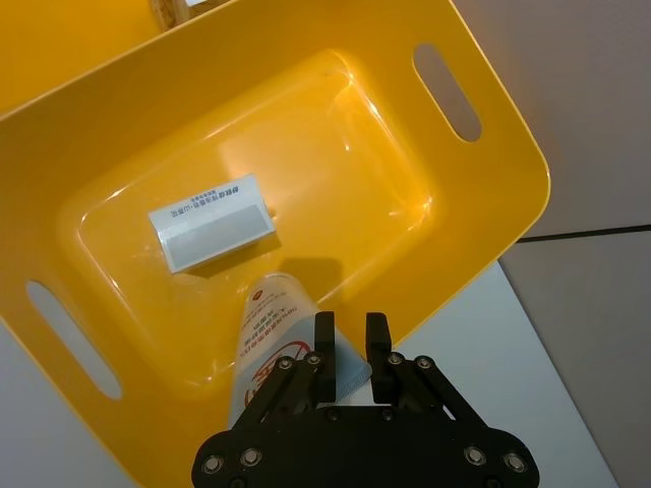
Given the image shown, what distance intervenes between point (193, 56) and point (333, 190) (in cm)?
15.4

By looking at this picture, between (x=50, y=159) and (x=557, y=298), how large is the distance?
1.267 feet

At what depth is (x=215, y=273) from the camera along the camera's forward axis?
1.031 ft

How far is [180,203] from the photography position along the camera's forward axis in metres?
0.21

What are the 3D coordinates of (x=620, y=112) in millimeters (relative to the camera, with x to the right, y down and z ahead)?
(162, -73, 219)

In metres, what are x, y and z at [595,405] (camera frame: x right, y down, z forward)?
(0.250, 0.151, 0.369)

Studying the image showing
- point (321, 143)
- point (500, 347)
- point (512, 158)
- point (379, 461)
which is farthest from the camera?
point (500, 347)

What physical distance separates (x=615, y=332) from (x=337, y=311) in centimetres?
21.4

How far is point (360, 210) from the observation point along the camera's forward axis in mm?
350

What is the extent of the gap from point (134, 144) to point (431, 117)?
0.22 meters

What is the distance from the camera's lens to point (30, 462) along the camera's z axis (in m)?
0.27

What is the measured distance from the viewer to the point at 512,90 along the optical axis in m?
0.27

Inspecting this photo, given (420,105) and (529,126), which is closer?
(529,126)

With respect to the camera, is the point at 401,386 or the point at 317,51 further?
the point at 317,51

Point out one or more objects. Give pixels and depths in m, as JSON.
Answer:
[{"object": "deep yellow handled tub", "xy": [488, 164], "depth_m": 0.295}]

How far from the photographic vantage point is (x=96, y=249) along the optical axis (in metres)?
0.29

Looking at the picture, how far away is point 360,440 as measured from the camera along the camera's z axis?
0.11 metres

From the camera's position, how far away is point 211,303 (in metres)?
0.31
